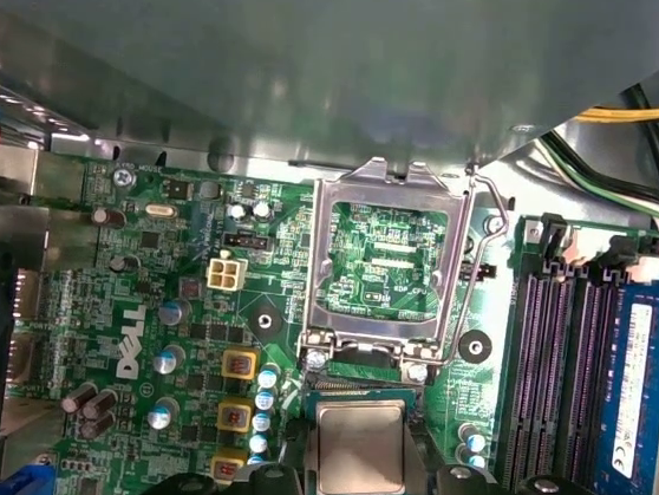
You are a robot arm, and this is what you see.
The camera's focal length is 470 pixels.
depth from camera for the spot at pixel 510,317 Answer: roughly 16.6cm
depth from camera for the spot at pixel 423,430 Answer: roughly 14.4cm
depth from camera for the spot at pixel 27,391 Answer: roughly 16.4cm
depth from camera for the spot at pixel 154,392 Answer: roughly 16.5cm
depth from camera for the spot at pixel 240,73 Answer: roughly 8.9cm
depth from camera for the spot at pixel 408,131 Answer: roughly 11.4cm
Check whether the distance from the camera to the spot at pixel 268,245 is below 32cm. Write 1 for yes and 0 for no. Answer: 1
